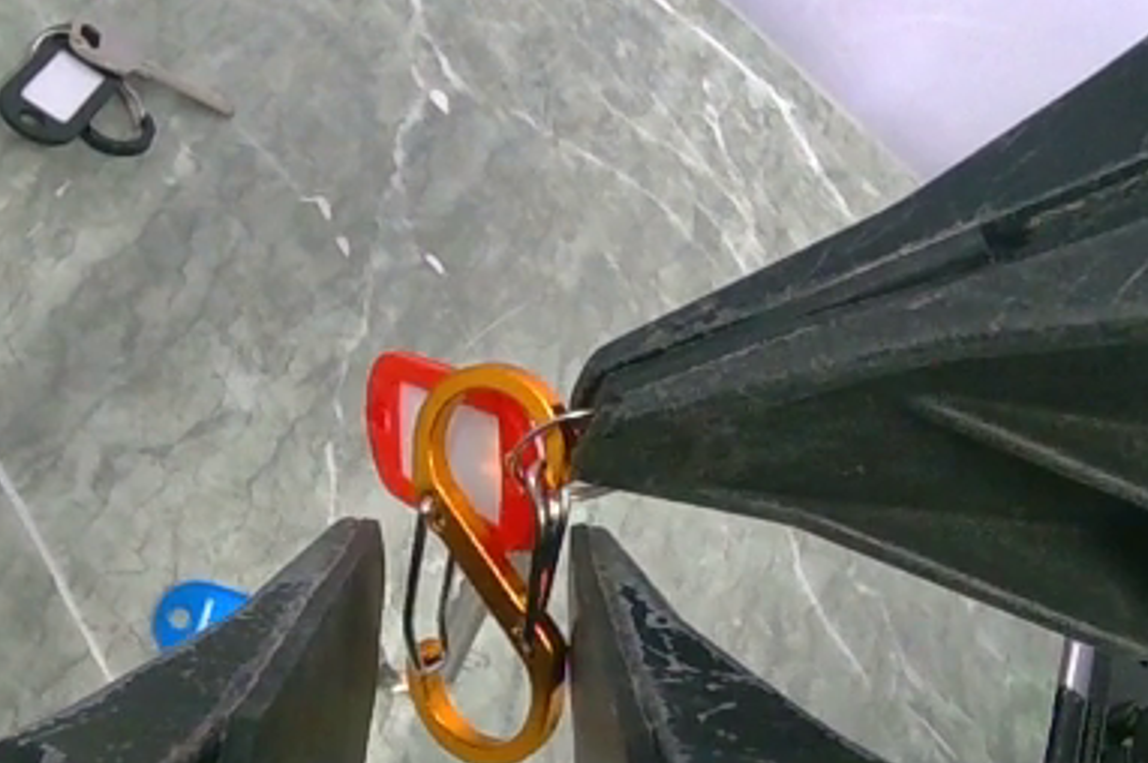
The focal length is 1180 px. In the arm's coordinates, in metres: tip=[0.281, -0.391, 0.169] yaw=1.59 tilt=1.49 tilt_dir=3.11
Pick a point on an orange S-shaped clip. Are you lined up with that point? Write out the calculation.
Orange S-shaped clip: pixel (512, 599)
Where the gripper would land, going straight down: (530, 561)
Gap right in the image ≈ -0.004 m
Gap up in the image ≈ -0.007 m
Image right, in the arm's axes = (cos(yaw), sin(yaw)) = (cos(1.59), sin(1.59)) = (-0.019, 1.000)
Image up, in the arm's axes = (-sin(yaw), cos(yaw)) = (-1.000, -0.019)
Move = gap right × image right + gap up × image up = -0.004 × (-0.019, 1.000) + (-0.007) × (-1.000, -0.019) = (0.007, -0.004) m
New position = tip + move = (0.281, -0.391) + (0.007, -0.004) = (0.288, -0.395) m
Length of the move = √(0.007² + (-0.004)²) = 0.008 m
Lined up (within 0.02 m)? 0.008 < 0.02, so yes
